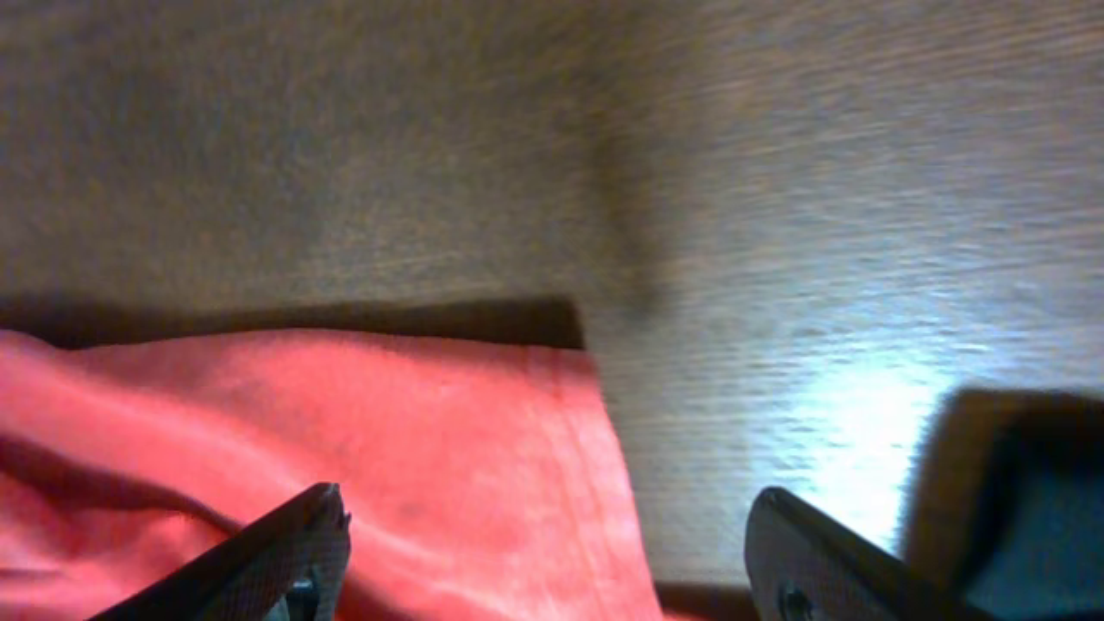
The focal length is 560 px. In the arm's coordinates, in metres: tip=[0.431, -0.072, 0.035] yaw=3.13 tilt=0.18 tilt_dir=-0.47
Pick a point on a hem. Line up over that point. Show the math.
Hem: pixel (570, 466)
Going straight down, the gripper lands at: (575, 395)
Offset right in the image ~ -0.002 m
Offset up in the image ~ -0.021 m
Image right, in the arm's axes = (cos(yaw), sin(yaw)) = (cos(3.13), sin(3.13)) = (-1.000, 0.012)
Image up, in the arm's axes = (-sin(yaw), cos(yaw)) = (-0.012, -1.000)
Move = offset right * image right + offset up * image up = -0.002 * (-1.000, 0.012) + (-0.021) * (-0.012, -1.000) = (0.002, 0.021) m
New position = tip + move = (0.431, -0.072) + (0.002, 0.021) = (0.433, -0.051) m
Distance to move = sqrt(0.002**2 + 0.021**2) = 0.021 m
Lined up before the move (within 0.02 m)? 0.021 >= 0.02, so no
